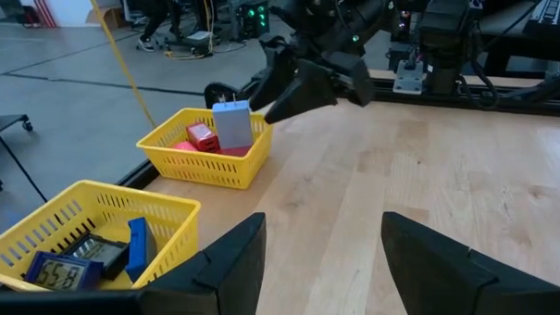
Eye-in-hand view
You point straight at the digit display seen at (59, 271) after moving 0.213 m left and 0.114 m down.
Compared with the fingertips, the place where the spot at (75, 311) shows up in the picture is lower.
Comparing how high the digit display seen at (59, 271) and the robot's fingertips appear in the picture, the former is lower.
